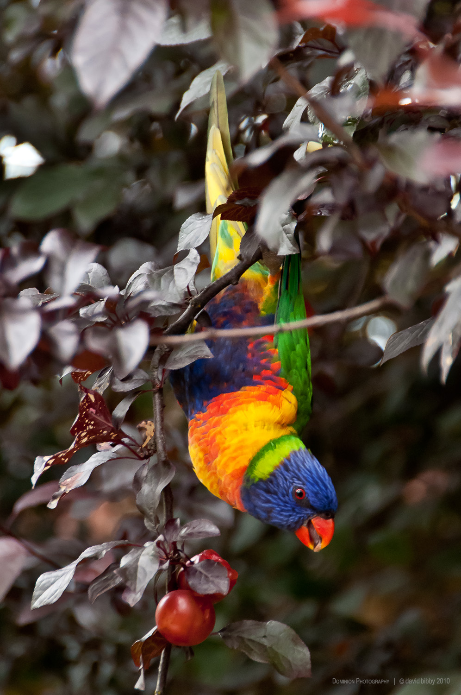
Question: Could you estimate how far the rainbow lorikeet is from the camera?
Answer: Roughly 57.1 cm

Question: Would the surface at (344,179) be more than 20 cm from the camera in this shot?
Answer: Yep

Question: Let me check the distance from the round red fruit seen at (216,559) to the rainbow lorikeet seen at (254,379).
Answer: Roughly 16.5 cm

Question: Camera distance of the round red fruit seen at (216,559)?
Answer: Roughly 43.3 cm

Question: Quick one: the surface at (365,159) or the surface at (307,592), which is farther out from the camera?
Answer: The surface at (307,592)

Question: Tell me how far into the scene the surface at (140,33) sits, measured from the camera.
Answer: Roughly 30.0 cm

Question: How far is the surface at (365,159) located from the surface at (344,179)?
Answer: Roughly 1.2 cm

